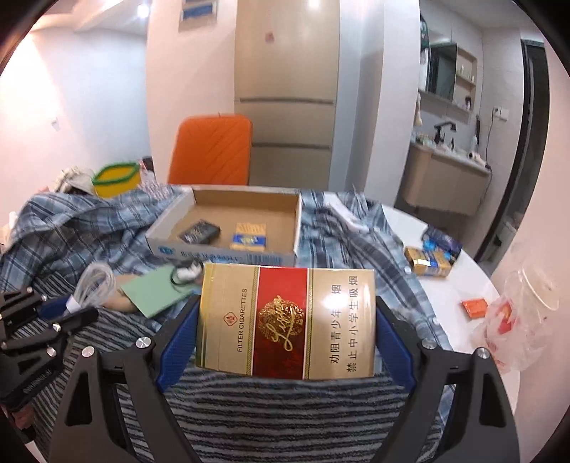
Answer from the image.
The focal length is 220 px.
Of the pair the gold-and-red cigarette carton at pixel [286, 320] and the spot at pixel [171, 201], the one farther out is the spot at pixel [171, 201].
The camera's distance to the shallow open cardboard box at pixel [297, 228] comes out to 334 mm.
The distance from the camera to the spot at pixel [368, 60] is 1000 mm.
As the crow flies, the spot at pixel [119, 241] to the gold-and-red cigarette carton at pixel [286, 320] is 405 mm.
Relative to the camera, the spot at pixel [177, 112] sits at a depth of 1403 mm.
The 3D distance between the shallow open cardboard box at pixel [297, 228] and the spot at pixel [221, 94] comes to 1538 mm.
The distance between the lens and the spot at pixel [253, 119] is 1002 mm.
